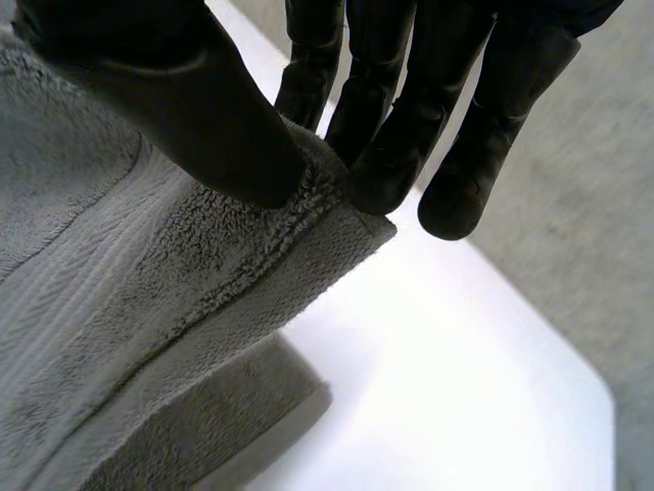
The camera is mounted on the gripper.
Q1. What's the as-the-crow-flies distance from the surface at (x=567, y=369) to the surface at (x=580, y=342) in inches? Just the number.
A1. 3.1

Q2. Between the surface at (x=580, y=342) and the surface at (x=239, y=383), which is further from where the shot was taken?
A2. surface at (x=580, y=342)

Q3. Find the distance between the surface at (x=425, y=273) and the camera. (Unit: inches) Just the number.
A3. 20.9

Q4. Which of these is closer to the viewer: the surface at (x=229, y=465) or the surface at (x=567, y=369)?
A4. surface at (x=229, y=465)

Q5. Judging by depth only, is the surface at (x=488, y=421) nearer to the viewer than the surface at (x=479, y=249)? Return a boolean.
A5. True

